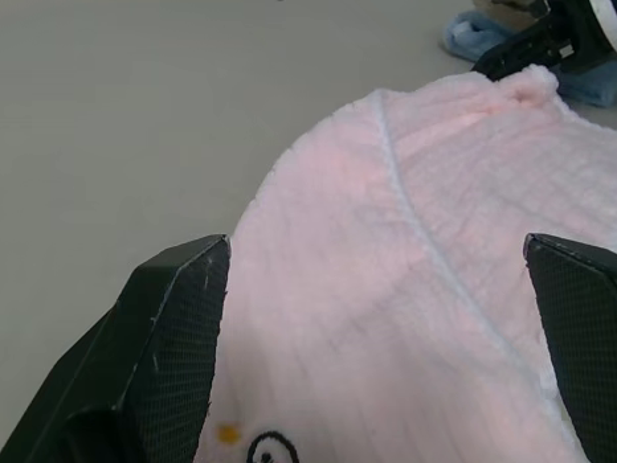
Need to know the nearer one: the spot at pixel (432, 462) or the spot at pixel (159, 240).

The spot at pixel (432, 462)

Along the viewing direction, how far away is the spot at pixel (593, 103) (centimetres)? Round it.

39cm

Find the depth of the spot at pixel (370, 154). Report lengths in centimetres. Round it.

30cm

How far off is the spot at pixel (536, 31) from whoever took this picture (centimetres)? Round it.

36cm

